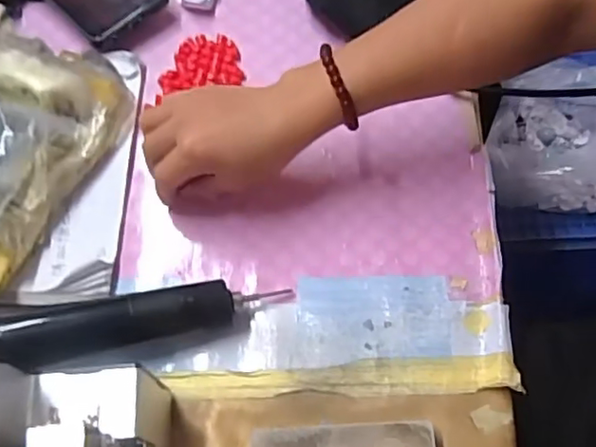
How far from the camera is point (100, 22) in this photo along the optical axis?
0.555 metres

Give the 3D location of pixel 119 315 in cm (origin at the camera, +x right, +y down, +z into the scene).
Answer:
(-11.1, 6.0, 39.4)

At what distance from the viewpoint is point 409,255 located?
43.8 cm

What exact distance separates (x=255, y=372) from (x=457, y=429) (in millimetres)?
144

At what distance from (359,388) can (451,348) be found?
7.1 centimetres

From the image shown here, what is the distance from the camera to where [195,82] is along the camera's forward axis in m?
0.526

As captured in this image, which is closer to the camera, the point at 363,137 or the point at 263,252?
the point at 263,252

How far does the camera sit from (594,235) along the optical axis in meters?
0.857

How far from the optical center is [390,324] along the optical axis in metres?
0.418

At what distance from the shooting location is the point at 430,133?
1.616 ft

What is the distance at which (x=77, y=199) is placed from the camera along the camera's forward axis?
474 mm

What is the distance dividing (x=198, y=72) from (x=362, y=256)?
21.0 cm

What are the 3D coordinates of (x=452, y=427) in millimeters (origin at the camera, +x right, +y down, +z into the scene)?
(106, 139, 386)

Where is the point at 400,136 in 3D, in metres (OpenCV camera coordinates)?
(0.086, -0.069, 0.493)

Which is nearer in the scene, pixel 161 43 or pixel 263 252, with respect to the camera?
pixel 263 252

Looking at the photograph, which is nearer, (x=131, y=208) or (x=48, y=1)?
(x=131, y=208)

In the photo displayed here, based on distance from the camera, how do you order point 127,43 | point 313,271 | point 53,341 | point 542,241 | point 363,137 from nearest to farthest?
point 53,341
point 313,271
point 363,137
point 127,43
point 542,241

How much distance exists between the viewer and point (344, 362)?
1.333ft

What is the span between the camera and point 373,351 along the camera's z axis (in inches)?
16.10

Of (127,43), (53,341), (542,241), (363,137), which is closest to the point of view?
(53,341)

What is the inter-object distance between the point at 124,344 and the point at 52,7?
32.9 centimetres

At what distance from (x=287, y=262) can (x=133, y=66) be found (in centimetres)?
21.4

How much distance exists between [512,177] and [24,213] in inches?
22.96
